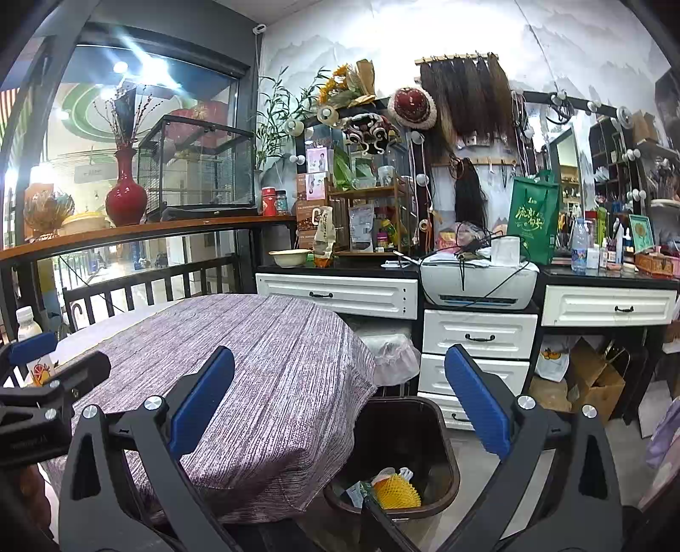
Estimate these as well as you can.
Q: Is the dark bin seen at x=442, y=429 or the surface at x=519, y=157 the nearer one?
Options: the surface at x=519, y=157 | the dark bin seen at x=442, y=429
A: the dark bin seen at x=442, y=429
Q: Is the surface at x=276, y=370 or the surface at x=273, y=328 the nearer one?
Options: the surface at x=273, y=328 | the surface at x=276, y=370
A: the surface at x=276, y=370
Q: Is the surface at x=225, y=288 or the surface at x=460, y=139 the nearer one?
Options: the surface at x=225, y=288 | the surface at x=460, y=139
A: the surface at x=460, y=139
Q: i need the depth for the surface at x=361, y=183
Options: 255.6 centimetres | 119.7 centimetres
A: 119.7 centimetres
Q: Calculate the distance from the surface at x=273, y=328 to the dark bin seen at x=442, y=429.
Options: 40.2 centimetres | 21.2 centimetres
A: 40.2 centimetres
Q: Find the distance between the surface at x=151, y=302 and the camera.
Options: 126.9 centimetres | 359.1 centimetres | 213.4 centimetres | 604.1 centimetres
A: 126.9 centimetres
Q: What's the 3D distance the surface at x=151, y=302 to the surface at x=225, y=288?
Options: 60.8 centimetres | 38.4 centimetres
A: 60.8 centimetres
